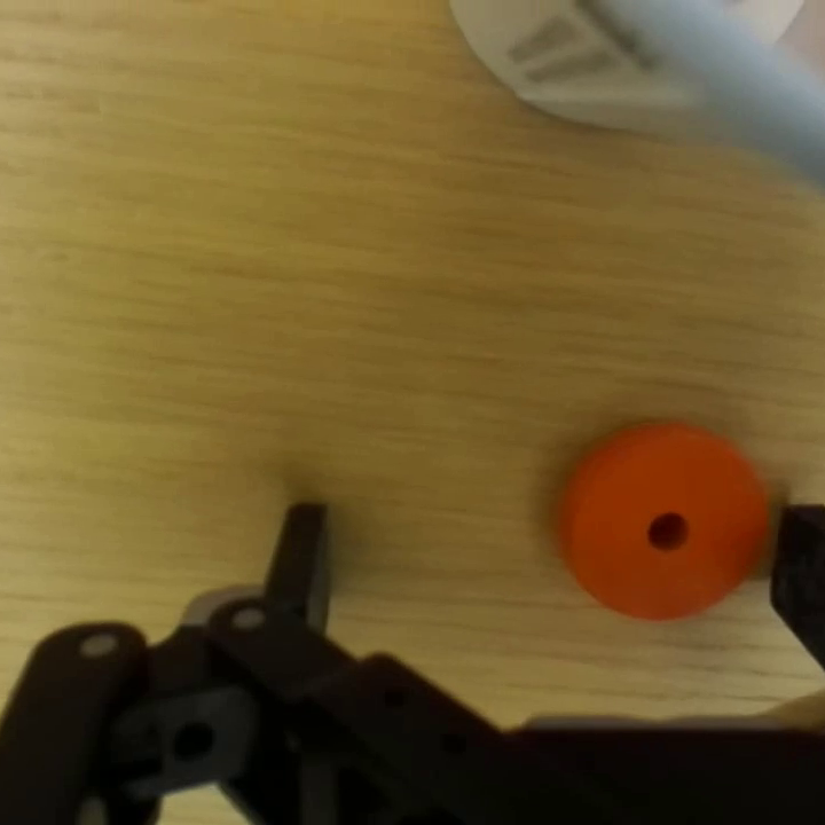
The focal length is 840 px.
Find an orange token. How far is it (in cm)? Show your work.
Pixel: (665, 508)
Opposite edges: (584, 588), (739, 452)
Size in the image = √((739 - 584)² + (588 - 452)²) = 206 px
Real size ≈ 3.6 cm
Distance from the camera = focal length · real size / size in the image = 840 · 3.6 / 206 = 14.7 cm
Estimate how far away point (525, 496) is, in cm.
15.6
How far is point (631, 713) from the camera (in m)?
0.169
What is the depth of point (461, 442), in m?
0.153
